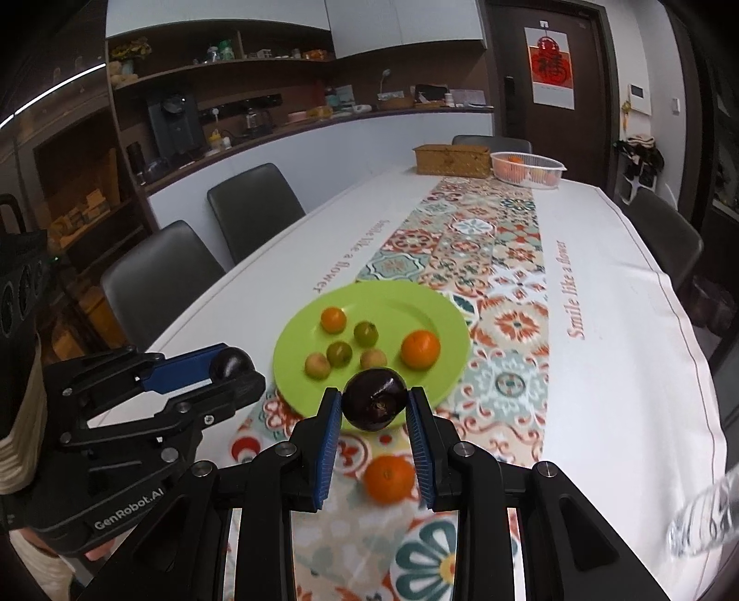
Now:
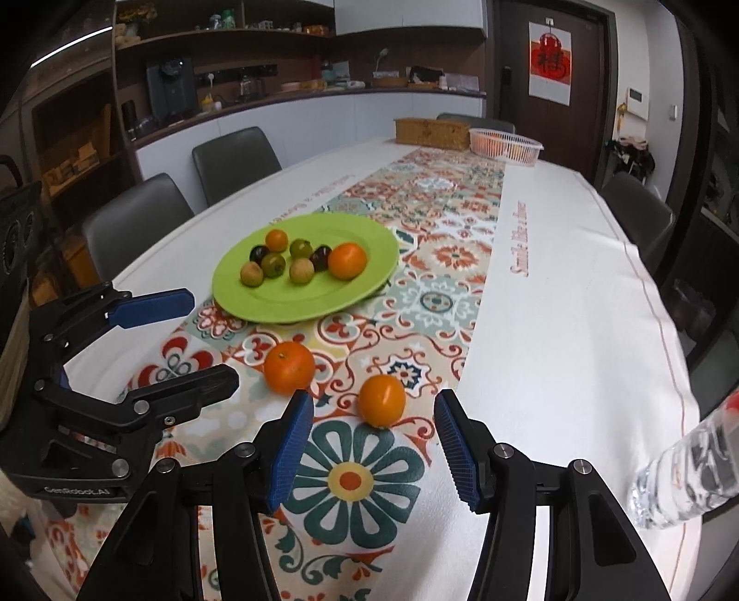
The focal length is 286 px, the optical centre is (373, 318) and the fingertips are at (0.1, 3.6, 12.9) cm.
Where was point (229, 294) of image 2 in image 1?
[295, 387]
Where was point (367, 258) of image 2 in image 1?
[439, 342]
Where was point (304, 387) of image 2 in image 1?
[406, 495]
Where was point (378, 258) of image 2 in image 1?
[448, 339]
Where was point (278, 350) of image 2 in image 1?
[381, 468]
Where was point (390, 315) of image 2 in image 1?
[470, 405]
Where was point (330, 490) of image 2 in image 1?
[443, 578]
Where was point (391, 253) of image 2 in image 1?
[462, 334]
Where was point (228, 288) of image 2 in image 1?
[292, 379]
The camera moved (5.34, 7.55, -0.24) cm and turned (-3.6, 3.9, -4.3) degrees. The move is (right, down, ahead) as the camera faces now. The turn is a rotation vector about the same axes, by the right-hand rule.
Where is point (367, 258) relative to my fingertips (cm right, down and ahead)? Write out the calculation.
Same point in image 1: (439, 342)
Lens distortion: small
Corrected for the turn = (439, 342) rotated by (3.6, -3.9, 4.3) degrees = (417, 328)
Parallax in y = 328 - 258 = 70 px
Pixels from centre = 328 - 318 = 10 px
Depth = (focal length * move down - pixels from centre * move ahead) / parallax = (286 * 7.55 - 10 * (-0.24)) / 70 = (2159.3 - (-2.4)) / 70 = 2161.7 / 70 = 30.9 cm
Right of the camera = (x - centre x) * depth / focal length = (367 - 373) * 30.9 / 286 = -0.6 cm
Down from the camera = (y - centre y) * depth / focal length = (258 - 318) * 30.9 / 286 = -6.5 cm
From the fingertips = (right, down, depth) - fingertips = (-0.6, -6.5, 30.9) - (0.1, 3.6, 12.9) = (-0.7, -10.1, 18.0) cm
Between the fingers? no
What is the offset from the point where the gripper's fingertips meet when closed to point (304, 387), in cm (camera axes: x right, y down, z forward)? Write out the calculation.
Same point in image 1: (406, 495)
Lens distortion: too large to triangulate
Depth by eye ≈ 19.8 cm
Right of the camera ≈ -5.0 cm
Down from the camera ≈ 5.0 cm
From the fingertips = (right, down, depth) - fingertips = (-5.0, 5.0, 19.8) - (0.1, 3.6, 12.9) = (-5.1, 1.4, 6.9) cm
Between the fingers? no
